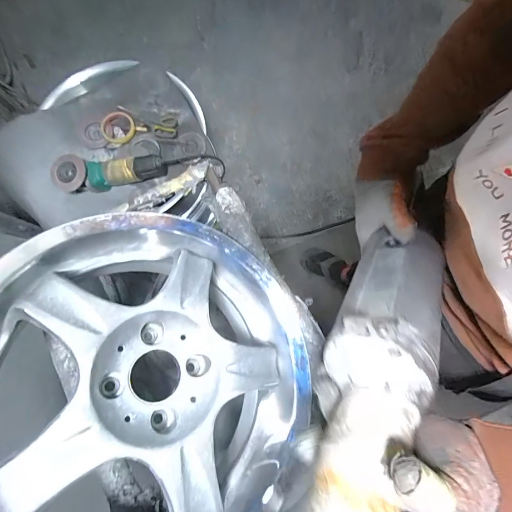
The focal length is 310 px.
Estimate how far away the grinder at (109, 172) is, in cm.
79.7
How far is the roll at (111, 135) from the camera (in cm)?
87.5
